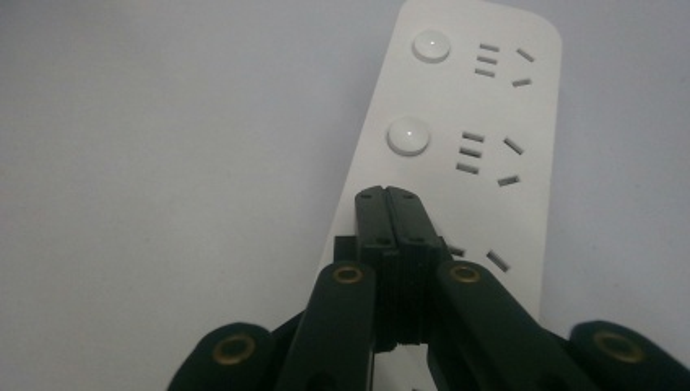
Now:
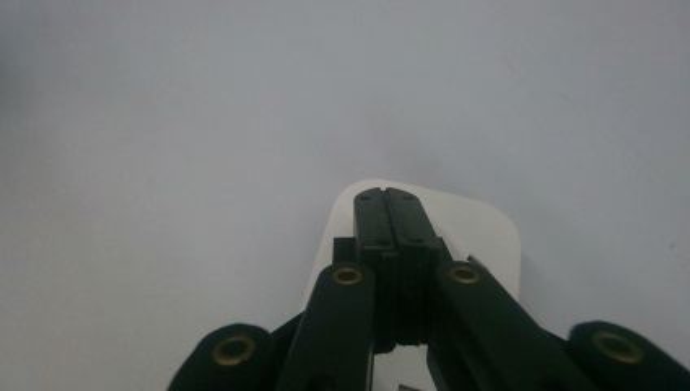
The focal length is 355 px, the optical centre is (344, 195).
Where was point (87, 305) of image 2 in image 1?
[166, 110]
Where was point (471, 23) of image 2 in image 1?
out of view
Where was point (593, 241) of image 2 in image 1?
[613, 76]
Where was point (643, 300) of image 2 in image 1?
[653, 119]
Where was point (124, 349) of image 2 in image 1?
[204, 142]
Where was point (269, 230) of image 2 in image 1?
[328, 57]
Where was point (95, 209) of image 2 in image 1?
[163, 36]
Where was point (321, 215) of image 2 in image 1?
[374, 48]
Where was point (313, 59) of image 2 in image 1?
out of view
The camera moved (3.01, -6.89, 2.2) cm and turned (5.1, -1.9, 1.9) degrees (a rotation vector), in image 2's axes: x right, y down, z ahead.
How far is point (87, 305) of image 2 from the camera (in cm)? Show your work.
Same point in image 1: (166, 110)
Lens distortion: small
Without the rotation = (166, 110) rotated by (-5.1, 1.9, -1.9) degrees = (181, 149)
Shift in y = 149 - 305 = -156 px
Pixels from centre = 149 - 195 = -46 px
Depth = (focal length × move down - pixels from centre × move ahead) / shift = (355 × (-6.89) - (-46) × 2.2) / (-156) = (-2445.95 - (-101.2)) / (-156) = -2344.75 / (-156) = 15.0 cm
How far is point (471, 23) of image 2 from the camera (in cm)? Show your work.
Same point in image 1: out of view, so can't triangulate
Depth ≈ 21.8 cm
